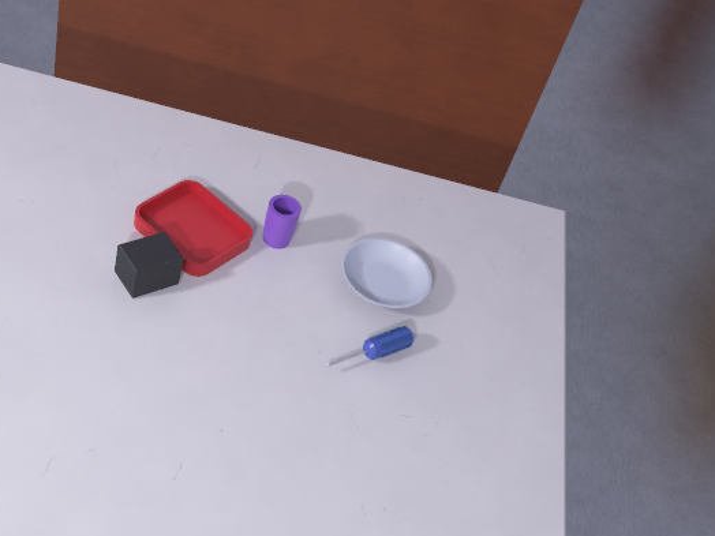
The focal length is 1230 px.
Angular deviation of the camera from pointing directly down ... 45 deg
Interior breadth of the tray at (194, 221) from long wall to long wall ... 7.5 cm
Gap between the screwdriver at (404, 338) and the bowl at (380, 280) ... 1.9 cm
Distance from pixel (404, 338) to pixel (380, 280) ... 8.6 cm
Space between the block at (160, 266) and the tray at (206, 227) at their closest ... 0.7 cm
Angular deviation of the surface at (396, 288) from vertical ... 90 deg
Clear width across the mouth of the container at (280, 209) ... 2.3 cm
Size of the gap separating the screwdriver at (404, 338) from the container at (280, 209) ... 13.4 cm
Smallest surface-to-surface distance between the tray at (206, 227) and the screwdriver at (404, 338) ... 14.7 cm
